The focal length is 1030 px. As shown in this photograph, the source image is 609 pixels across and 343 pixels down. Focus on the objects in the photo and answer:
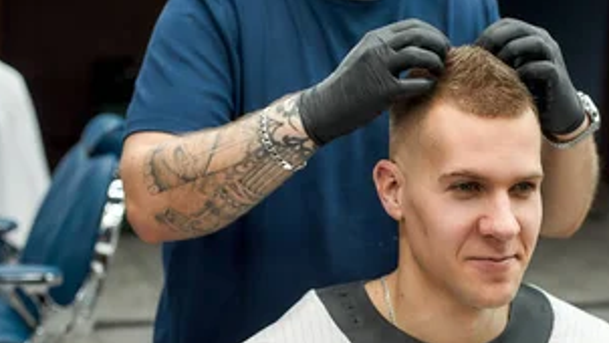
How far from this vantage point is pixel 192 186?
1.14 m

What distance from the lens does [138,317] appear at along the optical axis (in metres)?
4.10

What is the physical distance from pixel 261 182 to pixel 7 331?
1.21m

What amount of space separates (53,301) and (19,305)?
0.64ft

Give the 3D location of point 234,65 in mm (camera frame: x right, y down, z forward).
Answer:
(-83, -127, 1250)

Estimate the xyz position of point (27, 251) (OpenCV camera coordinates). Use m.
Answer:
(-0.63, 0.18, 2.47)

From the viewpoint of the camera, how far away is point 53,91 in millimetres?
6675

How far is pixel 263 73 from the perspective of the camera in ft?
4.09

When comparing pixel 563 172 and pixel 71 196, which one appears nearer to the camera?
pixel 563 172

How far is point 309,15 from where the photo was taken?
126cm

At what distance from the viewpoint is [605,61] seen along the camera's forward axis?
24.1 feet

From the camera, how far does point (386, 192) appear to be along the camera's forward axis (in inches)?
47.2

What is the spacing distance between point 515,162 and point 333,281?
29 centimetres

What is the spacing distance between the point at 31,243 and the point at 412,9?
4.73 ft

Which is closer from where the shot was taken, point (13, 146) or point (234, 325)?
point (234, 325)

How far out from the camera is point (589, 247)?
5.45 m

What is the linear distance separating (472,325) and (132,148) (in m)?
0.45

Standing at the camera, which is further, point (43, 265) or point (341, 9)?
point (43, 265)

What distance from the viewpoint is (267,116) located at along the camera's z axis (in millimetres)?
1102

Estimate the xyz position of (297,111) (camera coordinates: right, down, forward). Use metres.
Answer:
(-0.01, -0.06, 1.07)

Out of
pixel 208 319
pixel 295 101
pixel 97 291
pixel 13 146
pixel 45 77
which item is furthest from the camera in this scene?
pixel 45 77

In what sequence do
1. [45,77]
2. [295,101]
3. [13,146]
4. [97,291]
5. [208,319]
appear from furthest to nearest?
[45,77]
[13,146]
[97,291]
[208,319]
[295,101]

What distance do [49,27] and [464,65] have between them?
19.0 feet
